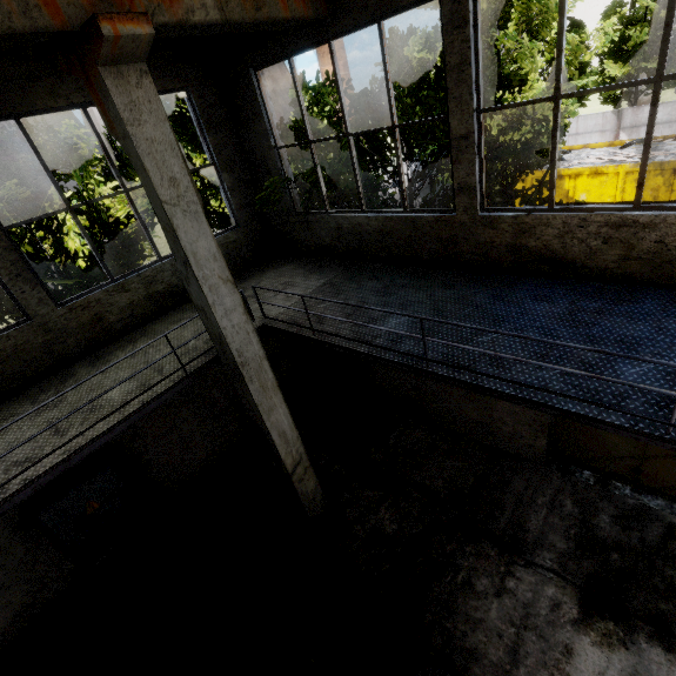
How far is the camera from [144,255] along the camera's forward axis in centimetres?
1094

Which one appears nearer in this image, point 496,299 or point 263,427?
point 496,299

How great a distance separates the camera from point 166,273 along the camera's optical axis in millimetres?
7371

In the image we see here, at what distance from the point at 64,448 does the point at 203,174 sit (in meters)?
15.9

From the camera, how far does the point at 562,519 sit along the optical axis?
6.37m

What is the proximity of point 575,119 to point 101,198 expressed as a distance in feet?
80.5

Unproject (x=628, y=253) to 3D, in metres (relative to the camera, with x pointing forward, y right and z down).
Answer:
(4.46, 3.57, -1.04)

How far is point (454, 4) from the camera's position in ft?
14.0

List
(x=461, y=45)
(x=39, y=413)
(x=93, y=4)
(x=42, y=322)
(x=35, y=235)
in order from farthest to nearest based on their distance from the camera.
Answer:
1. (x=35, y=235)
2. (x=42, y=322)
3. (x=39, y=413)
4. (x=461, y=45)
5. (x=93, y=4)

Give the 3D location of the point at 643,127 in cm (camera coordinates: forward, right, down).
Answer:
(1901, 1612, -1109)

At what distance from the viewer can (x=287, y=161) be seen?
303 inches

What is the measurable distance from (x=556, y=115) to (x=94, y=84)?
496 centimetres

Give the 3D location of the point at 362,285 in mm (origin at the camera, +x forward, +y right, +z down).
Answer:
(6515, 447, -927)

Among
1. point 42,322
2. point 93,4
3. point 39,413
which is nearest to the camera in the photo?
point 93,4

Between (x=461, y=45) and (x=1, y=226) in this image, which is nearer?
(x=461, y=45)

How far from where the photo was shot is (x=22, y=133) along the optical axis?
5569 mm

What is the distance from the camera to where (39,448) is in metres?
4.75

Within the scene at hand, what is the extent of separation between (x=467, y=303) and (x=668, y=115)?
73.8 ft

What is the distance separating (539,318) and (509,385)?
1312mm

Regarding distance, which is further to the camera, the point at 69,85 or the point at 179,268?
the point at 69,85

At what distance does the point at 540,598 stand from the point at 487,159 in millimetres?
9276

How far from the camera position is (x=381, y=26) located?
4.99 meters

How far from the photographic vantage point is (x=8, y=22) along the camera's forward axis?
310 centimetres
